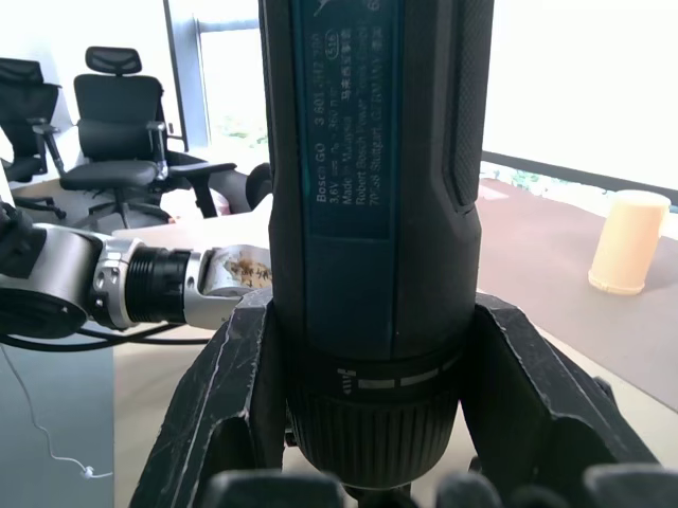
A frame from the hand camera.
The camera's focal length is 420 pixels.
Operator: Need depth of pixel (x=411, y=398) from the camera. Report lengths in centimetres.
Robot: 7.4
Operator: Straight-line distance, pixel (x=227, y=291) to pixel (x=310, y=279)? Report lengths in centimetres.
Robot: 23.1
Operator: Give me the range from the camera to pixel (x=531, y=401). Report lengths in centimetres.
Robot: 5.9
Operator: How far from the camera would you say pixel (x=227, y=291) is? Report lengths in centimetres.
Robot: 28.7
Operator: Could you estimate how far pixel (x=353, y=282) is from the camera? Report lengths in centimetres.
Robot: 6.7
Operator: Find out if pixel (x=310, y=279) is farther than 3 cm from the camera
Robot: yes
